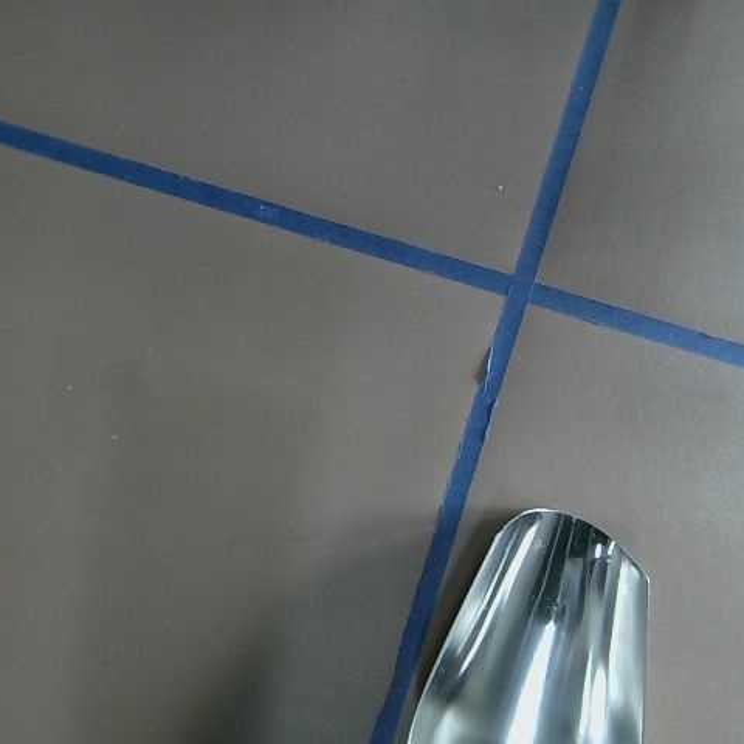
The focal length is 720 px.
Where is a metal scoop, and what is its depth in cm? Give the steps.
Location: (538, 636)
Edge pixels: (451, 626), (647, 626)
Apparent size = 647 - 451 = 196 px
Physical size: about 8.7 cm
Distance from the camera = focal length * physical size / apparent size = 720 * 8.7 / 196 = 32.0 cm
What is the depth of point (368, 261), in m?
0.33
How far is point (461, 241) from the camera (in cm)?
32.8
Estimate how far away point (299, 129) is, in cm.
32.5
